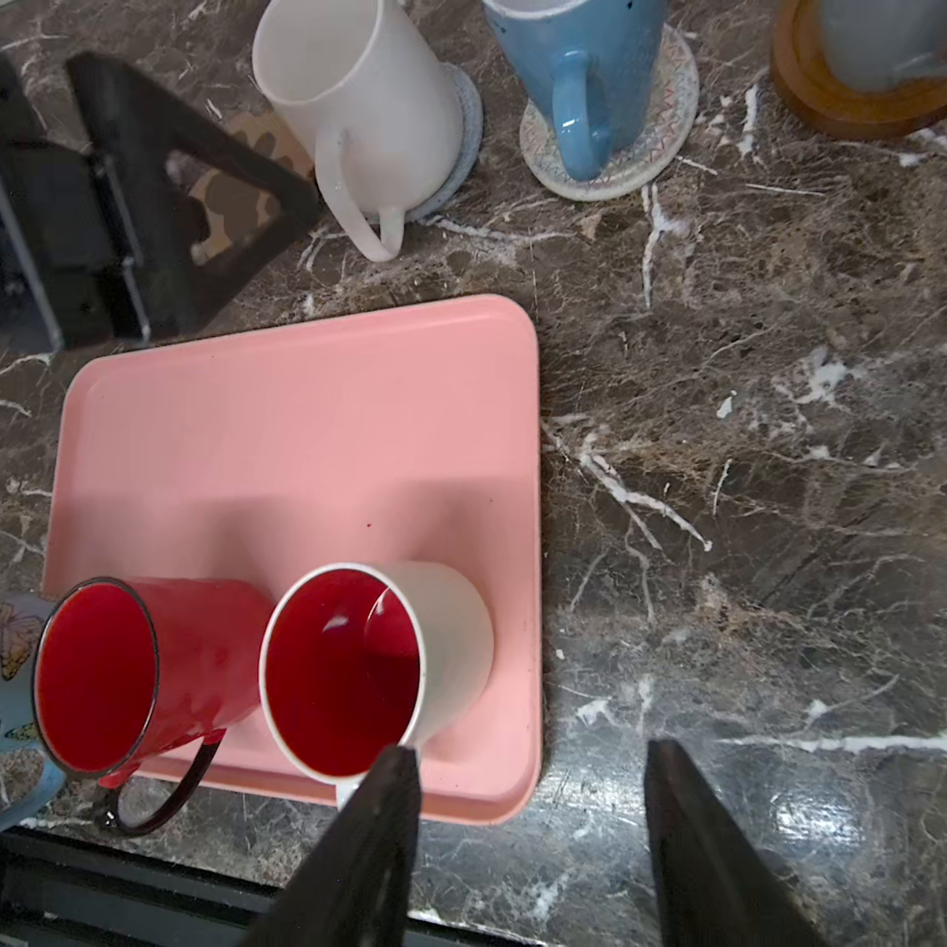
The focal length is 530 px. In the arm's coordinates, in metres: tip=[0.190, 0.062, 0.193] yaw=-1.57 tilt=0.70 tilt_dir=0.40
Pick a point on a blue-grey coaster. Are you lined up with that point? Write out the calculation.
Blue-grey coaster: at (467, 140)
Where the gripper would land, going straight down: (643, 637)
Gap right in the picture ≈ -0.098 m
Gap up in the picture ≈ 0.284 m
Picture right, in the arm's axes = (cos(yaw), sin(yaw)) = (cos(-1.57), sin(-1.57)) = (0.001, -1.000)
Picture up, in the arm's axes = (-sin(yaw), cos(yaw)) = (1.000, 0.001)
Move = gap right · picture right + gap up · picture up = -0.098 · (0.001, -1.000) + 0.284 · (1.000, 0.001) = (0.284, 0.098) m
New position = tip + move = (0.190, 0.062) + (0.284, 0.098) = (0.474, 0.160) m
Length of the move = √(0.284² + 0.098²) = 0.300 m
Lined up (within 0.02 m)? 0.300 ≥ 0.02, so no
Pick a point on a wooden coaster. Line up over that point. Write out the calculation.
Wooden coaster: at (816, 97)
Where the gripper would land, going straight down: (643, 637)
Gap right in the picture ≈ 0.099 m
Gap up in the picture ≈ 0.255 m
Picture right, in the arm's axes = (cos(yaw), sin(yaw)) = (cos(-1.57), sin(-1.57)) = (0.001, -1.000)
Picture up, in the arm's axes = (-sin(yaw), cos(yaw)) = (1.000, 0.001)
Move = gap right · picture right + gap up · picture up = 0.099 · (0.001, -1.000) + 0.255 · (1.000, 0.001) = (0.255, -0.099) m
New position = tip + move = (0.190, 0.062) + (0.255, -0.099) = (0.445, -0.037) m
Length of the move = √(0.255² + (-0.099)²) = 0.274 m
Lined up before the move (within 0.02 m)? 0.274 ≥ 0.02, so no
